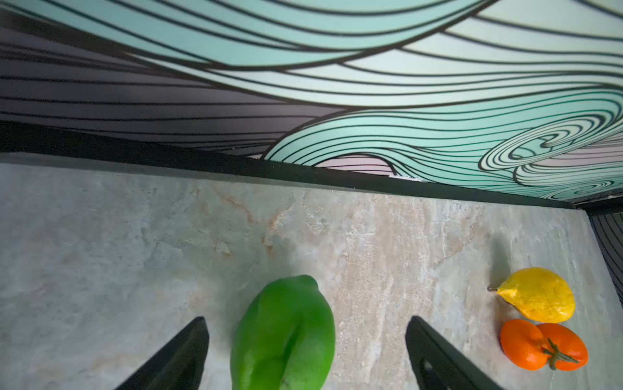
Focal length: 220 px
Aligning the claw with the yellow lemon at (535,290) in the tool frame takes 23.9 cm to the right and 9.5 cm down.
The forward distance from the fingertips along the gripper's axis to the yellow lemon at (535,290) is 10.1 cm.
